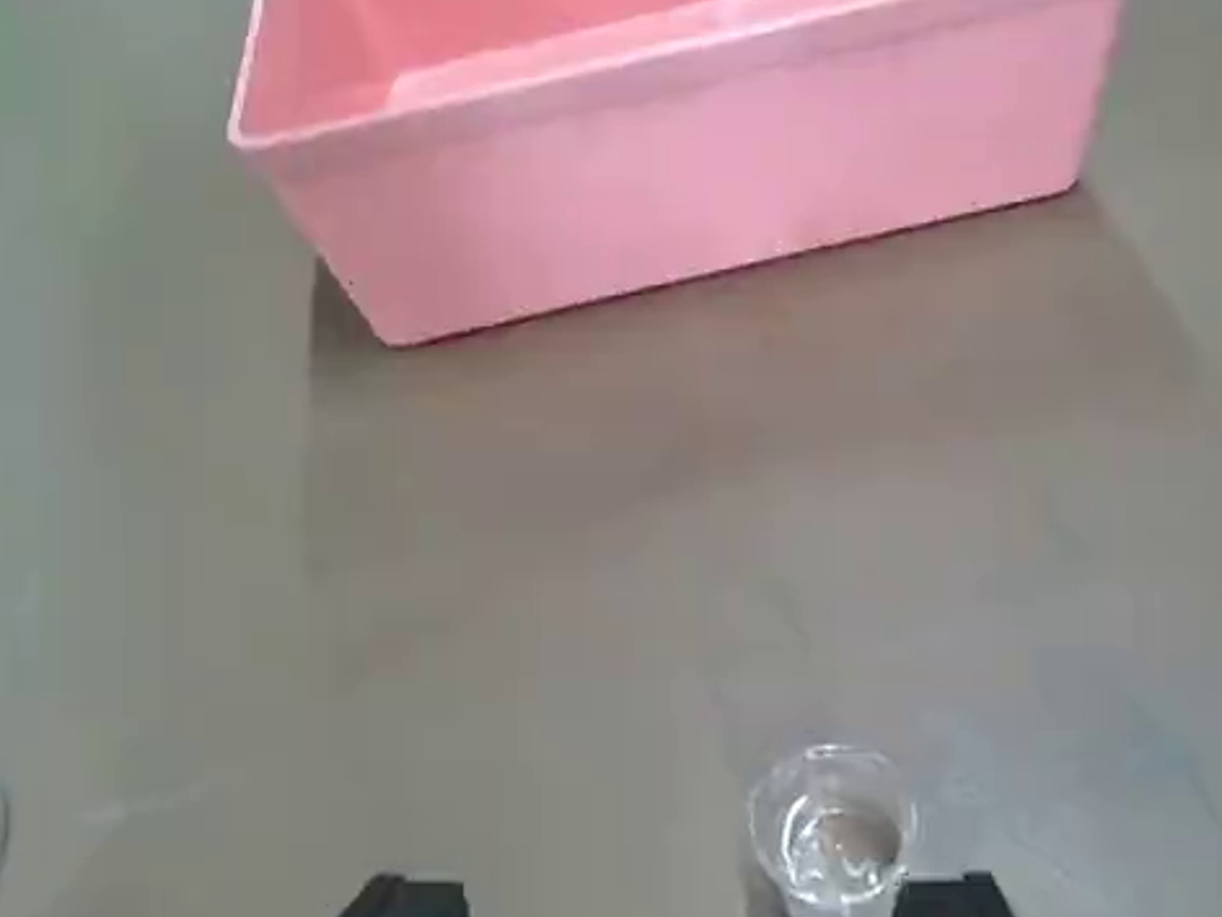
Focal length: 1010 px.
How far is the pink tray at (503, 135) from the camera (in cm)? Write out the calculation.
Actual size ≈ 31.1 cm
Edge pixels: (239, 148), (1083, 148)
Apparent size = 1083 − 239 = 844 px
Distance from the camera = focal length × actual size ÷ apparent size = 1010 × 31.1 ÷ 844 = 37.2 cm
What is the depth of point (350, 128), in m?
0.328
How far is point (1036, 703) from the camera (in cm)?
29.5
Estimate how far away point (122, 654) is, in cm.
34.9
